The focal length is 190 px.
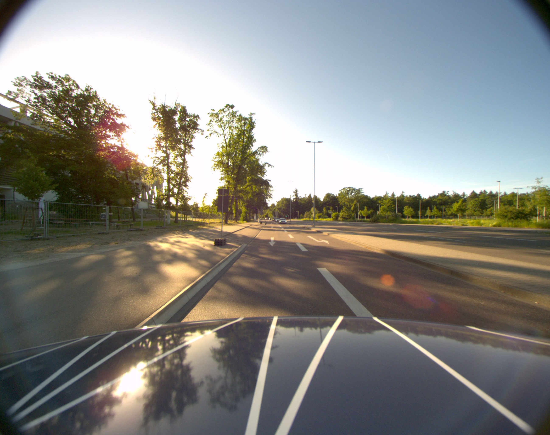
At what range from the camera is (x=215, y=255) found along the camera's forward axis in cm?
792

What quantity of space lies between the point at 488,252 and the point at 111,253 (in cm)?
1596

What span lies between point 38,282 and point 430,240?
16859mm

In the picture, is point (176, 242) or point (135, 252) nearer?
point (135, 252)

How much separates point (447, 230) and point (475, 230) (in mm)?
1961

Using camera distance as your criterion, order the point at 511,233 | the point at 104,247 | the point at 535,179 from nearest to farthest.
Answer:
the point at 104,247 → the point at 511,233 → the point at 535,179

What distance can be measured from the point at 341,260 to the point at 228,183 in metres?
34.2

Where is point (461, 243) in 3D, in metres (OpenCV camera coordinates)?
(10.06, 1.31, 10.47)

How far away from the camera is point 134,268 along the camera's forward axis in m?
5.80

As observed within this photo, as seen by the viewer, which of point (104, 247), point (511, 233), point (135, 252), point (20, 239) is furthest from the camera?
point (511, 233)

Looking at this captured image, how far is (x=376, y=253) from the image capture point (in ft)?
26.7

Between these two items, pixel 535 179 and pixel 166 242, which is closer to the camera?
pixel 166 242

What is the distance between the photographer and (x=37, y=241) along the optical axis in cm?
967

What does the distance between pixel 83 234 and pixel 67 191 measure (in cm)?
1394

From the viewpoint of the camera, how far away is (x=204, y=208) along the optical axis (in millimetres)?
54157

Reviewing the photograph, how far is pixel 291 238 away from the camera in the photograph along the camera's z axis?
50.1 ft

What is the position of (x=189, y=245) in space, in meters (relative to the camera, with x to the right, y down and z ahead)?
(-4.74, 1.41, 10.54)

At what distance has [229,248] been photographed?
9.79m

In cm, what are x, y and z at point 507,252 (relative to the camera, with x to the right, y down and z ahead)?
(960, 136, 802)

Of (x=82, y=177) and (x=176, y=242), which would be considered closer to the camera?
(x=176, y=242)

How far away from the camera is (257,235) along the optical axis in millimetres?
18658

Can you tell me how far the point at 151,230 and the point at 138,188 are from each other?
23090 millimetres

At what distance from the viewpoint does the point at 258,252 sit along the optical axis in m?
9.52
